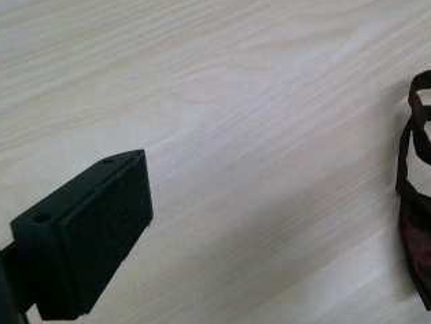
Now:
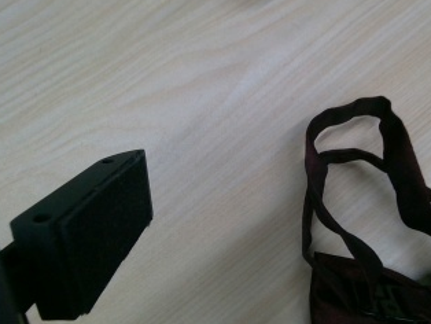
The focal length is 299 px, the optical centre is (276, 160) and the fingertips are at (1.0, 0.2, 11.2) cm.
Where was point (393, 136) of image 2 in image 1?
out of view
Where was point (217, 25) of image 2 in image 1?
out of view
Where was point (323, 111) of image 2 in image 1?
[423, 72]
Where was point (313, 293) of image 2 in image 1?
[403, 221]
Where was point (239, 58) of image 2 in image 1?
[345, 25]
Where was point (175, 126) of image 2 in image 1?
[287, 72]
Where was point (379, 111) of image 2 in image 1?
out of view
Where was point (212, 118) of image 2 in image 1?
[319, 70]
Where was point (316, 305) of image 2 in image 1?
[407, 230]
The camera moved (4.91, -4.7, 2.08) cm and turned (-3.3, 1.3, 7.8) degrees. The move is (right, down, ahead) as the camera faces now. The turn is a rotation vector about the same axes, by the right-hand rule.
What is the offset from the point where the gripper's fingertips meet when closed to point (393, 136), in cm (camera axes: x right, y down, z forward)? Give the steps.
In image 1: out of view, so can't triangulate
Estimated depth ~ 14.4 cm
Right of the camera = (x - centre x) * depth / focal length = (393 - 276) * 14.4 / 299 = 5.6 cm
Down from the camera = (y - centre y) * depth / focal length = (136 - 160) * 14.4 / 299 = -1.2 cm
Offset = (right, down, depth) - fingertips = (5.6, -1.2, 14.4) - (1.0, 0.2, 11.2) = (4.6, -1.4, 3.2) cm
Would the fingertips close on that exact spot? no
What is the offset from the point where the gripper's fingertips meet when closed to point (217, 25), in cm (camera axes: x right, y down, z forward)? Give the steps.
In image 1: out of view, so can't triangulate
Estimated depth ~ 17.5 cm
Right of the camera = (x - centre x) * depth / focal length = (217 - 276) * 17.5 / 299 = -3.5 cm
Down from the camera = (y - centre y) * depth / focal length = (25 - 160) * 17.5 / 299 = -7.9 cm
Offset = (right, down, depth) - fingertips = (-3.5, -7.9, 17.5) - (1.0, 0.2, 11.2) = (-4.5, -8.1, 6.3) cm
Would the fingertips close on that exact spot? no
